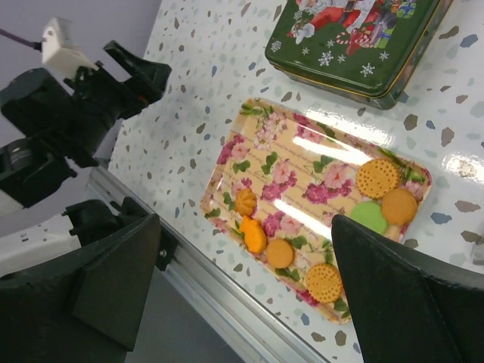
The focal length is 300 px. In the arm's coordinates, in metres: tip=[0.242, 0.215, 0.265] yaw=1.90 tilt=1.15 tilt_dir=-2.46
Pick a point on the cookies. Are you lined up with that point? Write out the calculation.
Cookies: at (376, 178)
Where the gripper would land if lowered vertically: (379, 227)
Error right in the image ≈ 0.005 m
Error up in the image ≈ 0.057 m
Image right, in the arm's axes = (cos(yaw), sin(yaw)) = (cos(1.90), sin(1.90)) = (-0.323, 0.946)
Image up, in the arm's axes = (-sin(yaw), cos(yaw)) = (-0.946, -0.323)
Move = error right × image right + error up × image up = 0.005 × (-0.323, 0.946) + 0.057 × (-0.946, -0.323) = (-0.056, -0.014) m
Target = tip + move = (0.242, 0.215) + (-0.056, -0.014) = (0.186, 0.201) m
Distance to move = √((-0.056)² + (-0.014)²) = 0.058 m
Lined up (within 0.02 m)? 0.058 ≥ 0.02, so no
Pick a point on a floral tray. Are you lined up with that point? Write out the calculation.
Floral tray: at (272, 162)
Where the gripper would land if lowered vertically: (379, 227)
Error right in the image ≈ -0.143 m
Error up in the image ≈ 0.097 m
Image right, in the arm's axes = (cos(yaw), sin(yaw)) = (cos(1.90), sin(1.90)) = (-0.323, 0.946)
Image up, in the arm's axes = (-sin(yaw), cos(yaw)) = (-0.946, -0.323)
Move = error right × image right + error up × image up = -0.143 × (-0.323, 0.946) + 0.097 × (-0.946, -0.323) = (-0.046, -0.167) m
Target = tip + move = (0.242, 0.215) + (-0.046, -0.167) = (0.196, 0.048) m
Distance to move = √((-0.046)² + (-0.167)²) = 0.173 m
Lined up (within 0.02 m)? 0.173 ≥ 0.02, so no
